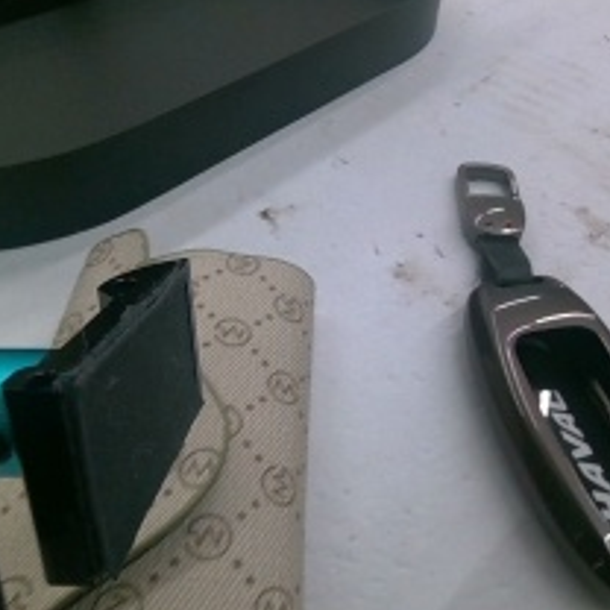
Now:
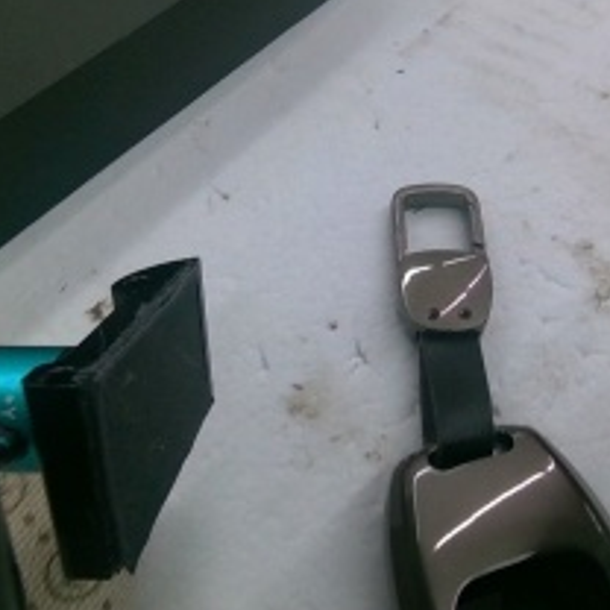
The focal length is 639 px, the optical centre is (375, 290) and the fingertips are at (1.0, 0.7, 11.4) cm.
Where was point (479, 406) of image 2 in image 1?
[524, 268]
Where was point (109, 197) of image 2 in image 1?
[267, 155]
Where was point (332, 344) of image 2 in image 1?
[420, 245]
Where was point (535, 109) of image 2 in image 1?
[548, 134]
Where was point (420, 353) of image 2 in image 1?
[480, 251]
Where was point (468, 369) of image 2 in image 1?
[513, 253]
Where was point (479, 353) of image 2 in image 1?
[520, 249]
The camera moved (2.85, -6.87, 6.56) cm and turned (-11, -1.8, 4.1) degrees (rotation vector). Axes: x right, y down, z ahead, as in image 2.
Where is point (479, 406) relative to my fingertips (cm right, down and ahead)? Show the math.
Same point in image 1: (524, 268)
Lens distortion: small
With the camera's turn undone = (524, 268) rotated by (11, 1.8, -4.1) degrees = (543, 130)
Shift in y = 130 − 406 = -276 px
Pixels from centre = 130 − 290 = -160 px
Depth = (focal length × move down − pixels from centre × move ahead) / shift = (639 × (-6.87) − (-160) × 6.56) / (-276) = (-4389.93 − (-1049.6)) / (-276) = -3340.33 / (-276) = 12.1 cm
Right of the camera = (x − centre x) × depth / focal length = (479 − 375) × 12.1 / 639 = 2.0 cm
Down from the camera = (y − centre y) × depth / focal length = (406 − 290) × 12.1 / 639 = 2.2 cm
Offset = (right, down, depth) − fingertips = (2.0, 2.2, 12.1) − (1.0, 0.7, 11.4) = (1.0, 1.5, 0.7) cm
Would the fingertips close on that exact spot? maybe
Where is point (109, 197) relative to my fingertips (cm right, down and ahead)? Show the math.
Same point in image 1: (267, 155)
Lens distortion: small
With the camera's turn undone = (267, 155) rotated by (11, 1.8, -4.1) degrees = (267, 29)
Shift in y = 29 − 197 = -168 px
Pixels from centre = 29 − 290 = -261 px
Depth = (focal length × move down − pixels from centre × move ahead) / shift = (639 × (-6.87) − (-261) × 6.56) / (-168) = (-4389.93 − (-1712.16)) / (-168) = -2677.77 / (-168) = 15.9 cm
Right of the camera = (x − centre x) × depth / focal length = (109 − 375) × 15.9 / 639 = -6.6 cm
Down from the camera = (y − centre y) × depth / focal length = (197 − 290) × 15.9 / 639 = -2.3 cm
Offset = (right, down, depth) − fingertips = (-6.6, -2.3, 15.9) − (1.0, 0.7, 11.4) = (-7.6, -3.0, 4.5) cm
Would the fingertips close on that exact spot? no
